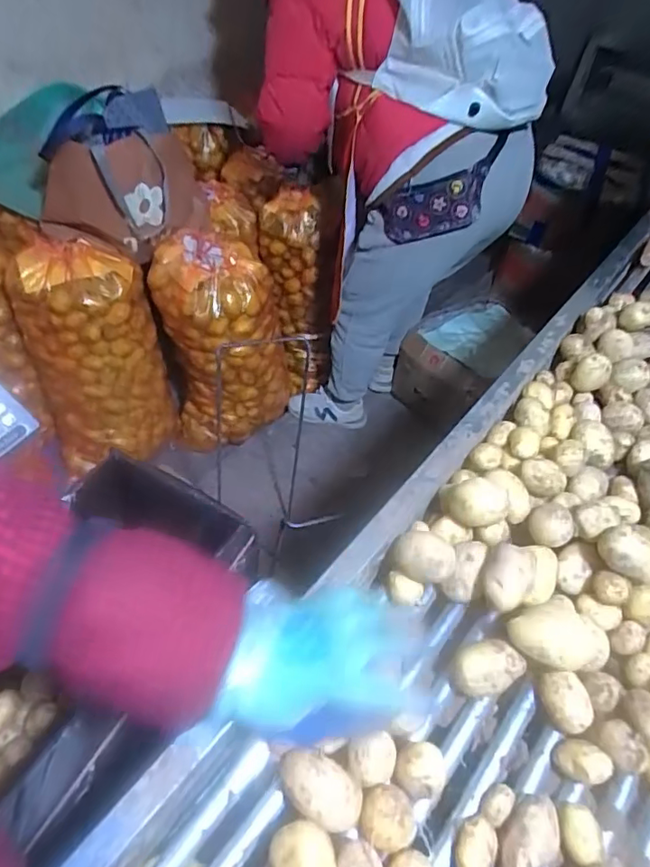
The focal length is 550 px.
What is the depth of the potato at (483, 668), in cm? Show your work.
Edge pixels: (450, 669), (526, 669)
Real size ≈ 6.6 cm
Apparent size = 526 - 450 = 76 px
Depth = focal length · real size / apparent size = 550 · 6.6 / 76 = 47.8 cm
